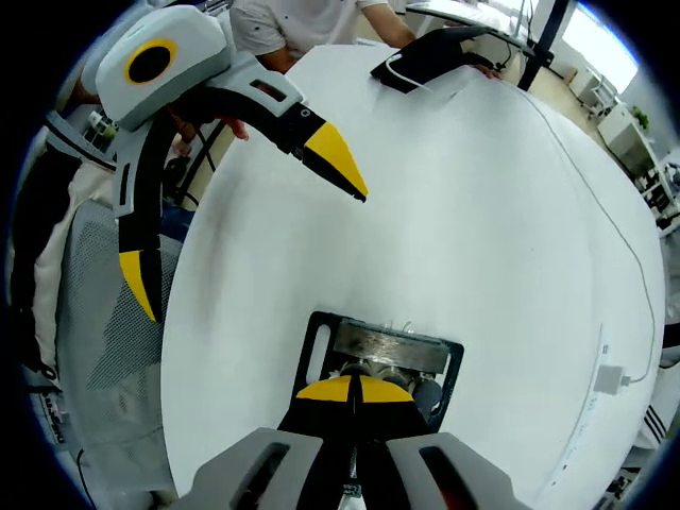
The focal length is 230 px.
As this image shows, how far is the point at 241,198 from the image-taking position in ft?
0.729

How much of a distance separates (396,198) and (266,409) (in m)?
0.242

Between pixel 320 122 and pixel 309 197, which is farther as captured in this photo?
pixel 309 197

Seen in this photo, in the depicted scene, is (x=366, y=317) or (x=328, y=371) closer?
(x=328, y=371)

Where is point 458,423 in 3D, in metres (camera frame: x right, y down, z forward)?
(0.102, 0.147, 0.161)

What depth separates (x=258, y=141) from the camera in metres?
0.239

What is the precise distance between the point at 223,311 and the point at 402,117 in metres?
0.305

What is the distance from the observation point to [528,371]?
0.537 ft

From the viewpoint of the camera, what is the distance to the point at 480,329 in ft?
0.585

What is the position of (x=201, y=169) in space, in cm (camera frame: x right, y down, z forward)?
(-94.7, -63.3, 109.0)

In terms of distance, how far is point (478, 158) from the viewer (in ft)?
0.705

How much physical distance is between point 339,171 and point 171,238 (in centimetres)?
23.7

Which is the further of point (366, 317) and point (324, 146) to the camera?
point (366, 317)

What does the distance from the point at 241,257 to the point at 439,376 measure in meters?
0.217

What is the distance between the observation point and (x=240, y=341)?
19.0cm

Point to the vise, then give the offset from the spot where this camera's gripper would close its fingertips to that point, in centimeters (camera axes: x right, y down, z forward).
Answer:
[320,356], offset (-3.1, 1.3, 5.7)

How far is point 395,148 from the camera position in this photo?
22.2 centimetres

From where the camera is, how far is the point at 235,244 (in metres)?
0.211
